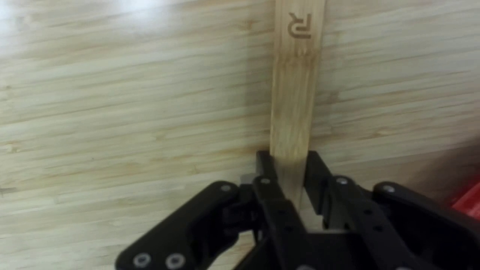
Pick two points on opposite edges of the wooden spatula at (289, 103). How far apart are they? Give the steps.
Physical size ≈ 2.2 cm
Edges: (271, 101), (313, 106)
Size in pixels = √((313 − 271)² + (106 − 101)²) = 42 px
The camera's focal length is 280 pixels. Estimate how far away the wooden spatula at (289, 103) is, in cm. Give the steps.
Depth = focal length × physical size ÷ size in pixels = 280 × 2.2 ÷ 42 = 14.7 cm
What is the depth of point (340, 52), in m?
0.155
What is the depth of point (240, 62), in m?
0.155
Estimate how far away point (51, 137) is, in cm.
16.8
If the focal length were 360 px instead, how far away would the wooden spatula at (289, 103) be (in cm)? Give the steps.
Depth = focal length × physical size ÷ size in pixels = 360 × 2.2 ÷ 42 = 18.9 cm
